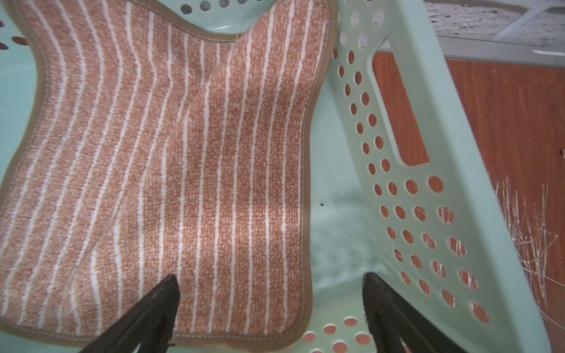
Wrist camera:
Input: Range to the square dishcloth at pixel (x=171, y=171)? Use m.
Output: 0.129 metres
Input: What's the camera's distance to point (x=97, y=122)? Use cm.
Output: 14.7 centimetres
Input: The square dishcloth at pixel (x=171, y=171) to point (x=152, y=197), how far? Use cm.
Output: 2.0 centimetres
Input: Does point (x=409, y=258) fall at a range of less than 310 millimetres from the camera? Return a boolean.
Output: True
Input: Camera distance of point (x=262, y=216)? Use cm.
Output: 14.5 centimetres
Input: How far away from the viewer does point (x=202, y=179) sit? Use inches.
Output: 5.4 inches
